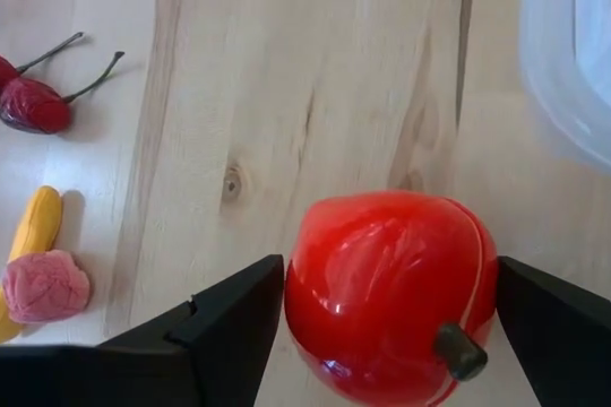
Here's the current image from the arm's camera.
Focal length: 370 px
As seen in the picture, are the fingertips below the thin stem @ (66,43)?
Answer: Yes
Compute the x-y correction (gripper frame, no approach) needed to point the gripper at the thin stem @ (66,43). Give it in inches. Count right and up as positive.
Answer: (-5.6, 2.7)
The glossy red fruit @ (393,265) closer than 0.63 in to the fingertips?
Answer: No
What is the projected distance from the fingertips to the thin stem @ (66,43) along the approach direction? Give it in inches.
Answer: 3.3
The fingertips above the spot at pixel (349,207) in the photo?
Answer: No
